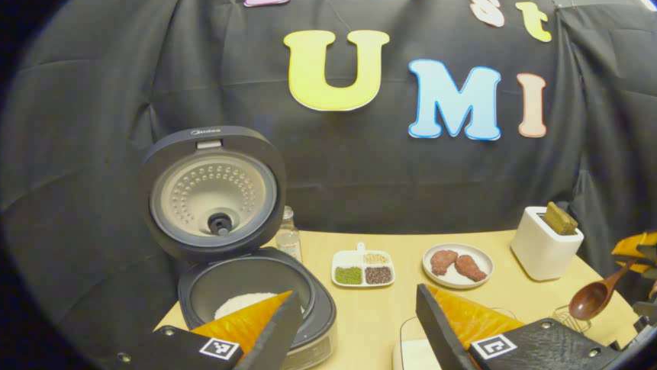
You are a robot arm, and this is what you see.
Prompt: The open rice cooker at (251, 285) from the point at (540, 242), distance?
Response: 736 millimeters.

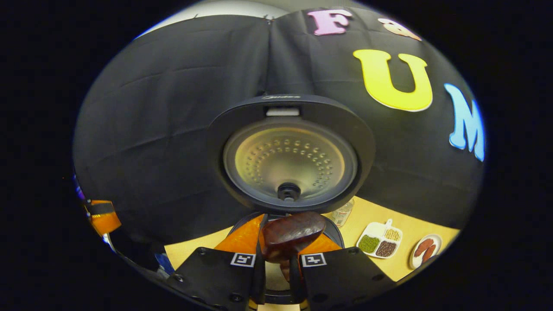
Prompt: The point at (342, 87) from the point at (188, 189), distance?
Response: 1008 millimeters.

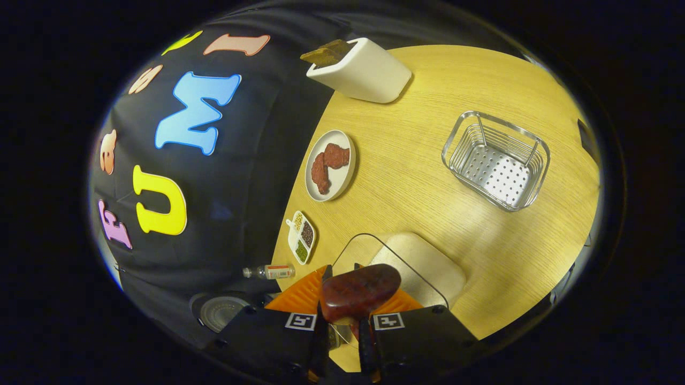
Prompt: The point at (266, 146) from the little bottle at (270, 272), distance?
Response: 555 millimeters.

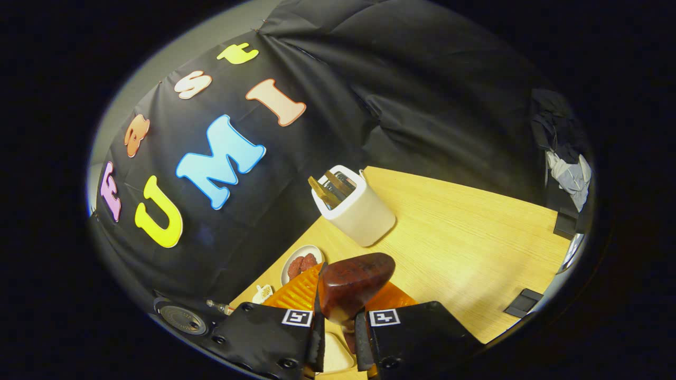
Prompt: The white chopstick holder at (359, 210) from the wooden spoon at (351, 285), distance?
Response: 282 millimeters.

